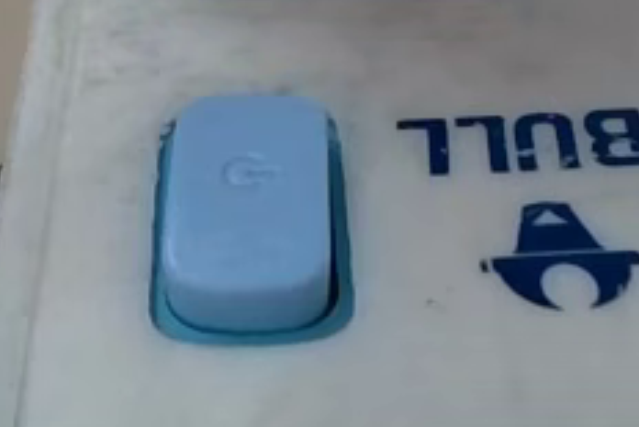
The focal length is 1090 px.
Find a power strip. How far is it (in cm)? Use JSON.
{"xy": [422, 345], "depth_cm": 6.4}
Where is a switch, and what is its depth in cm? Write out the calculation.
Position in the image: (246, 232)
Edges: (161, 213), (329, 213)
Size in pixels = 329 − 161 = 168 px
Actual size ≈ 1.0 cm
Distance from the camera = focal length × actual size ÷ size in pixels = 1090 × 1.0 ÷ 168 = 6.5 cm
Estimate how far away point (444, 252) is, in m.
0.069
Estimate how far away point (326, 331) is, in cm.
6.5
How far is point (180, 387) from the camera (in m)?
0.062
